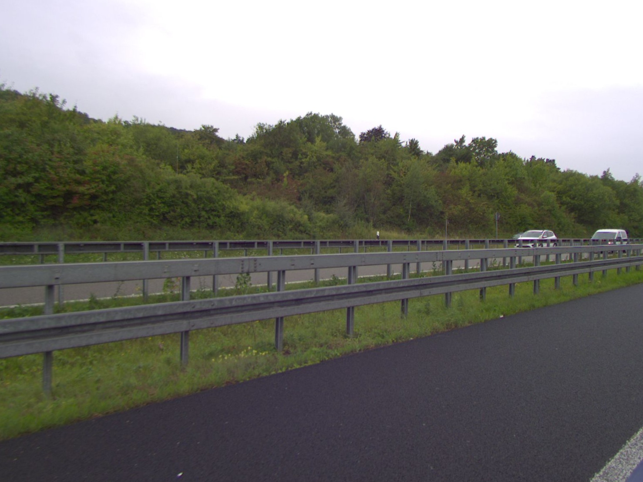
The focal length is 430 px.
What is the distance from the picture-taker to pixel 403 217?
57.5 m

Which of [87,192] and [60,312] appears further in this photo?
[87,192]

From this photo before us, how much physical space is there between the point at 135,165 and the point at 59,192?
147 inches

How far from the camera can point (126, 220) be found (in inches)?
808

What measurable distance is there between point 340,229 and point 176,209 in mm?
10963

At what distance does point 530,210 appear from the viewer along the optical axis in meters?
65.9

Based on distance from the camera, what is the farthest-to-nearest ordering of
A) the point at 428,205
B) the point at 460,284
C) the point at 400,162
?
the point at 400,162 > the point at 428,205 > the point at 460,284

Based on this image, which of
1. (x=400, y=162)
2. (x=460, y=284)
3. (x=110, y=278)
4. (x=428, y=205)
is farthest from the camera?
(x=400, y=162)

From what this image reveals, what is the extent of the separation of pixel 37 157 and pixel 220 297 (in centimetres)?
1433

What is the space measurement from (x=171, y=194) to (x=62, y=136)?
524 centimetres

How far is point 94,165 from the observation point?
63.9ft

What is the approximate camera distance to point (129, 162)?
21.0m

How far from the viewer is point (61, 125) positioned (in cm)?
2053

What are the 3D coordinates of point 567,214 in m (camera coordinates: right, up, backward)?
(41.32, 4.38, -72.39)

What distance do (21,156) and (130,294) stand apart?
46.3ft

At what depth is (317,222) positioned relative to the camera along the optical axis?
27500 millimetres

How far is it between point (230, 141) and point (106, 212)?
135 feet

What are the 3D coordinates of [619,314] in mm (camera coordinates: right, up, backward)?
(5529, -1304, -8030)

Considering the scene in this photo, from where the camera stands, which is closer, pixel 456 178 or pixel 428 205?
pixel 428 205

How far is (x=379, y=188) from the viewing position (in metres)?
55.1

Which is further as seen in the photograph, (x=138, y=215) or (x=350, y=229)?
(x=350, y=229)

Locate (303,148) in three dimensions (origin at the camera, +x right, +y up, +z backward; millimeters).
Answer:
(-2545, 12531, -60525)

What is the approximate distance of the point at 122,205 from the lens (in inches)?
805
